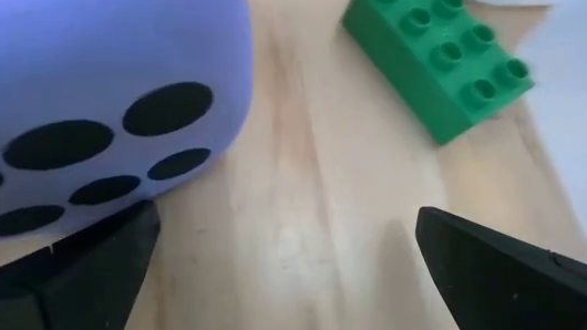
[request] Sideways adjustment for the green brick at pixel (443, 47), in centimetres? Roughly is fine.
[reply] Right by 5 centimetres.
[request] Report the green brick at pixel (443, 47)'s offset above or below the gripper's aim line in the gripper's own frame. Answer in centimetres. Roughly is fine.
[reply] Up by 5 centimetres.
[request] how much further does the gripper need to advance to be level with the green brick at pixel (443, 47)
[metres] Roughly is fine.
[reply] About 0.02 metres.
